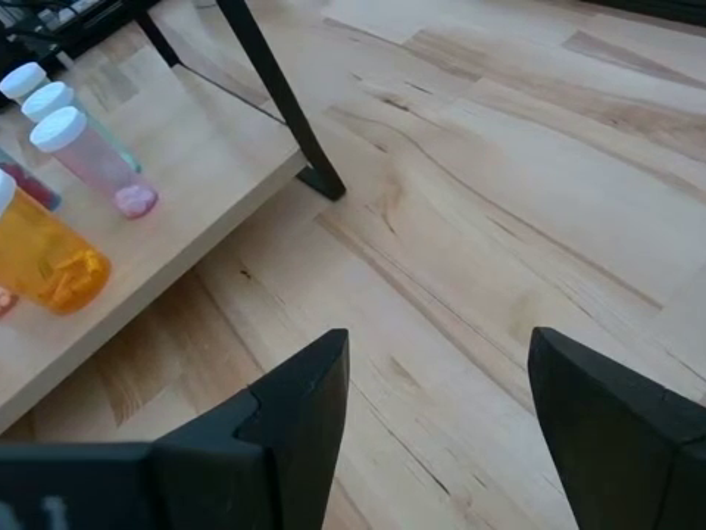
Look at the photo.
Question: Checking: how far is the point at (74,440) from the orange bottle at (16,243)?
Answer: 11.1 cm or so.

Question: Checking: how far is the point at (455,145) from the point at (571,427)?
Answer: 23.4 cm or so.

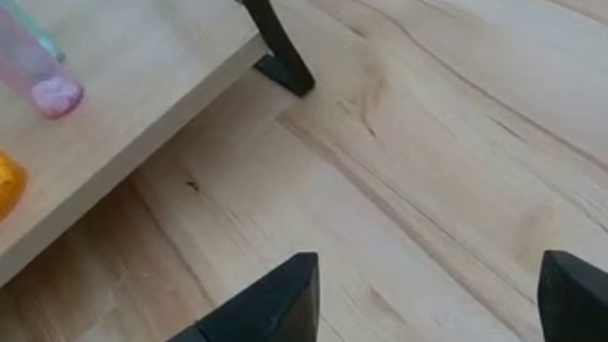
Question: Checking: how far is the shelf at (116,121) from the point at (355,116)?
Answer: 10.9 cm or so.

Question: Checking: how far is the point at (384,204) from the point at (463,137)?
Answer: 4.5 cm or so.

